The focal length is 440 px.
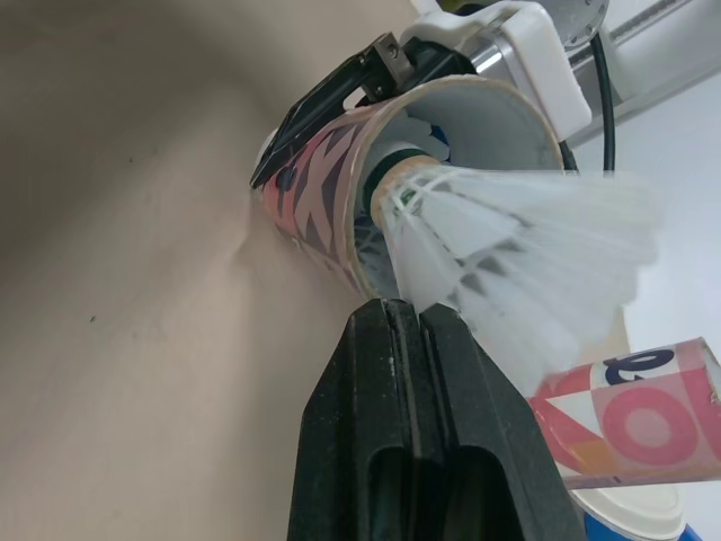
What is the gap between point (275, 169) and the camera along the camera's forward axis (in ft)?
0.63

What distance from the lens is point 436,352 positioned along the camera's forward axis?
7.0 cm

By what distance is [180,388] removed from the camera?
0.17 meters

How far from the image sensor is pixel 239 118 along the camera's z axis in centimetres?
24.2

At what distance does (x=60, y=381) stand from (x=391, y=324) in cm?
12.1

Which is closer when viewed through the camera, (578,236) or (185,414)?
(578,236)

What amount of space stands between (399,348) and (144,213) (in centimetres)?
15.0

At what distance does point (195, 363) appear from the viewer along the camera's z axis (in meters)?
0.17

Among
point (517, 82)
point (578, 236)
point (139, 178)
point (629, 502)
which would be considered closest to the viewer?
point (578, 236)

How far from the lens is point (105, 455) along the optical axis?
14.1 centimetres

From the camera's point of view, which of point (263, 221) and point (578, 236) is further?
point (263, 221)

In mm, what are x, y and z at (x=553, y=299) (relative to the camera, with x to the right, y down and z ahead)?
(45, 7, 104)

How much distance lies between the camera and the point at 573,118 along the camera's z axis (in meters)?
0.15

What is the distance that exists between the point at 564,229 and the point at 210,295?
0.14m

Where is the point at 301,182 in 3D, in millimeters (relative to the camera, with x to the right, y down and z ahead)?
(-21, -30, 150)

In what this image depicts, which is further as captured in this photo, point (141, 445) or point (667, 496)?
point (667, 496)

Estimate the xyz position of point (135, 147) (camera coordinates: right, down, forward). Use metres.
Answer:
(-0.098, -0.054, 0.190)

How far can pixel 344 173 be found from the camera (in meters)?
0.12

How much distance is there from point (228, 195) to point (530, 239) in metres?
0.16

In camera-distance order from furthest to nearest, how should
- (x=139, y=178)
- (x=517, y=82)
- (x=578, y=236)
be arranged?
(x=139, y=178) > (x=517, y=82) > (x=578, y=236)

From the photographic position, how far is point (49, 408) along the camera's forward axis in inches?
5.31

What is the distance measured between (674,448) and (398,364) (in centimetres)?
19.8

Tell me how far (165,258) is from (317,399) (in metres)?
0.14
